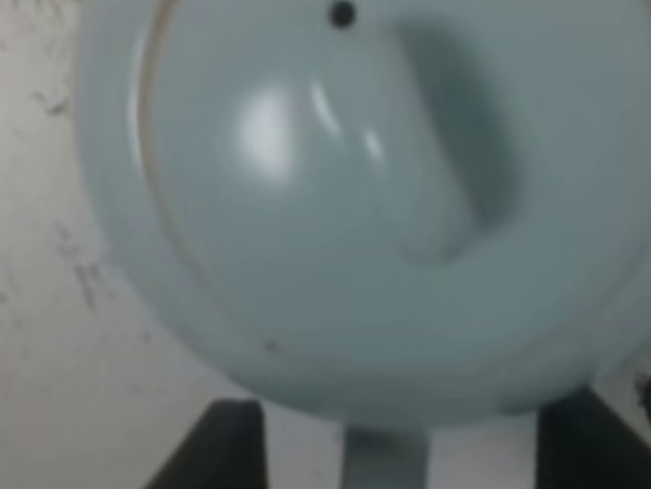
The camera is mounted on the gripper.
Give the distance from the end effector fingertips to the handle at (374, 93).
Approximately 5.4 cm.
